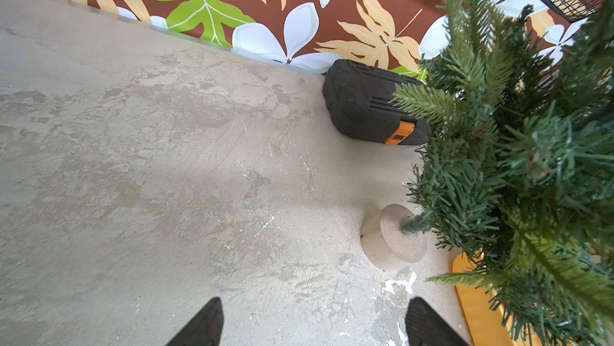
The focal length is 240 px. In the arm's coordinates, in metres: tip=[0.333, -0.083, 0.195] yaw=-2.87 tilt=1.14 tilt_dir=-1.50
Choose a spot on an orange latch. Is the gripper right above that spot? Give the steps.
Orange latch: pixel (401, 133)
Spot straight below the gripper: (243, 342)
Error right in the image ≈ 0.228 m
Error up in the image ≈ 0.311 m
Image right, in the arm's axes = (cos(yaw), sin(yaw)) = (cos(-2.87), sin(-2.87)) = (-0.963, -0.268)
Image up, in the arm's axes = (-sin(yaw), cos(yaw)) = (0.268, -0.963)
Move = error right * image right + error up * image up = 0.228 * (-0.963, -0.268) + 0.311 * (0.268, -0.963) = (-0.136, -0.361) m
Goal = tip + move = (0.333, -0.083) + (-0.136, -0.361) = (0.197, -0.444) m
Length of the move = sqrt((-0.136)^2 + (-0.361)^2) = 0.386 m
Lined up (within 0.02 m)? 0.386 >= 0.02, so no
